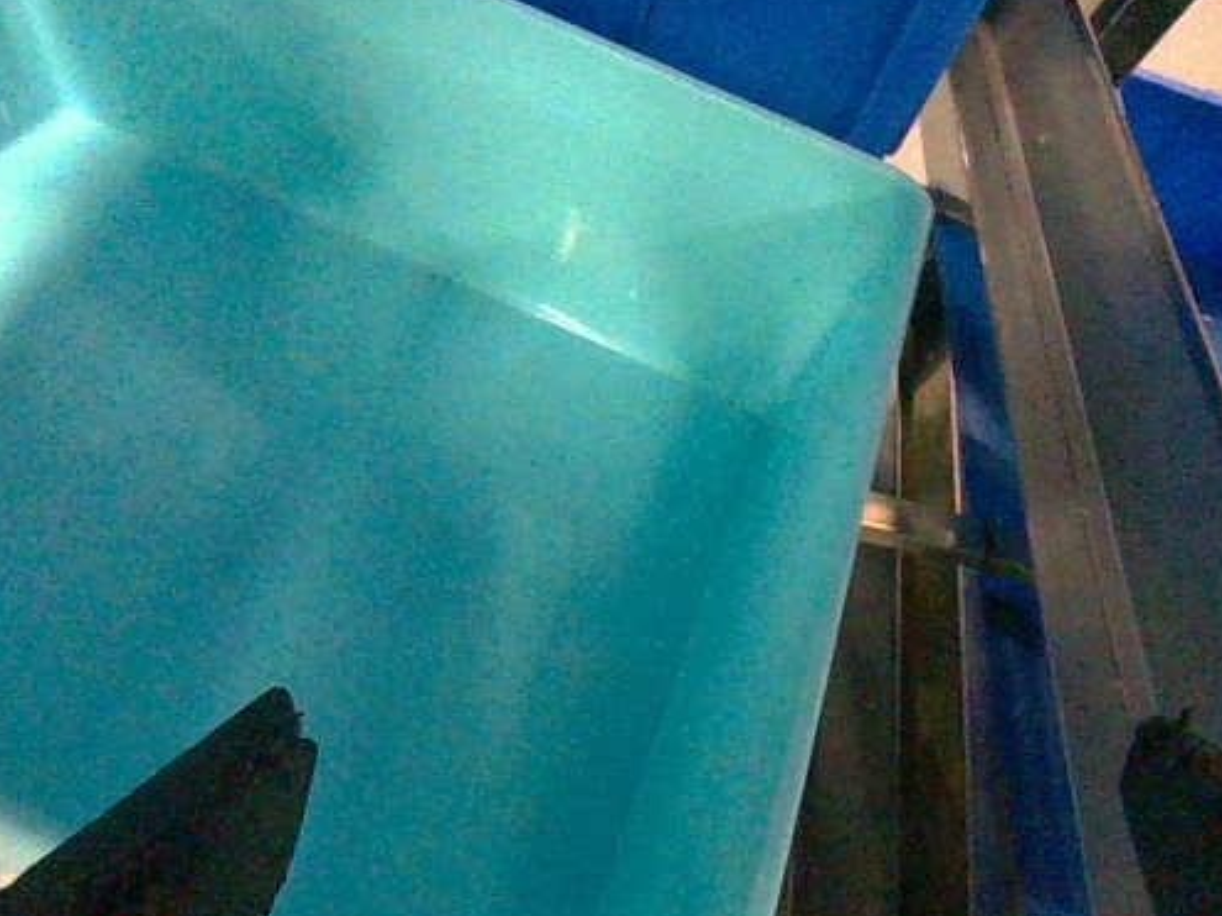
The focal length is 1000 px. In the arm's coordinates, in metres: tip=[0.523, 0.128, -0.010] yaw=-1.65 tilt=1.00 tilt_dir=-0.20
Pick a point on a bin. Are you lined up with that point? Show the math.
Bin: at (317, 433)
Spot straight below the gripper: (539, 870)
Error right in the image ≈ -0.073 m
Error up in the image ≈ 0.125 m
Image right, in the arm's axes = (cos(yaw), sin(yaw)) = (cos(-1.65), sin(-1.65)) = (-0.079, -0.997)
Image up, in the arm's axes = (-sin(yaw), cos(yaw)) = (0.997, -0.079)
Move = error right · image right + error up · image up = -0.073 · (-0.079, -0.997) + 0.125 · (0.997, -0.079) = (0.130, 0.063) m
Goal = tip + move = (0.523, 0.128) + (0.130, 0.063) = (0.653, 0.191) m
Distance to move = √(0.130² + 0.063²) = 0.144 m
Lined up (within 0.02 m)? 0.144 ≥ 0.02, so no
